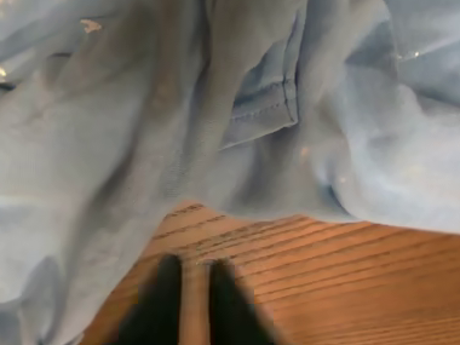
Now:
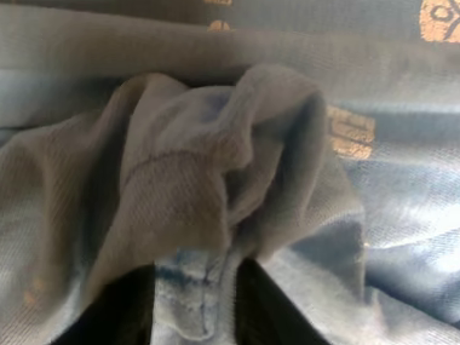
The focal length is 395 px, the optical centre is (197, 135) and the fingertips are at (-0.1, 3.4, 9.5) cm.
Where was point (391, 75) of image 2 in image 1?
out of view
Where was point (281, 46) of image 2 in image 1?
out of view
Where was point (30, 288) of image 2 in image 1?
[158, 96]
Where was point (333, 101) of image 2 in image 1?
out of view
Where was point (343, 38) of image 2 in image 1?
out of view
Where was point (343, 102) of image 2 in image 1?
out of view
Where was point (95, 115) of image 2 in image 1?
out of view
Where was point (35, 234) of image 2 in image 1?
[154, 61]
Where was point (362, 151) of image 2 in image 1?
out of view
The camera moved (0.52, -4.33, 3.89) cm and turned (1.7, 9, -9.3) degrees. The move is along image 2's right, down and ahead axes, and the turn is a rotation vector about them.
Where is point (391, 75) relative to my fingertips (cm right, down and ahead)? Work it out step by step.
In image 1: out of view, so can't triangulate
Depth ≈ 8.4 cm
Right of the camera = (x - centre x) * depth / focal length = (391 - 197) * 8.4 / 395 = 4.1 cm
Down from the camera = (y - centre y) * depth / focal length = (75 - 135) * 8.4 / 395 = -1.3 cm
From the fingertips = (right, down, depth) - fingertips = (4.1, -1.3, 8.4) - (-0.1, 3.4, 9.5) = (4.2, -4.7, -1.1) cm
Would the fingertips close on that exact spot? no
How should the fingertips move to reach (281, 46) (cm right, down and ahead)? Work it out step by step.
In image 1: out of view, so can't triangulate
Depth ≈ 8.5 cm
Right of the camera = (x - centre x) * depth / focal length = (281 - 197) * 8.5 / 395 = 1.8 cm
Down from the camera = (y - centre y) * depth / focal length = (46 - 135) * 8.5 / 395 = -1.9 cm
From the fingertips = (right, down, depth) - fingertips = (1.8, -1.9, 8.5) - (-0.1, 3.4, 9.5) = (1.9, -5.3, -1.0) cm
Would the fingertips close on that exact spot? no
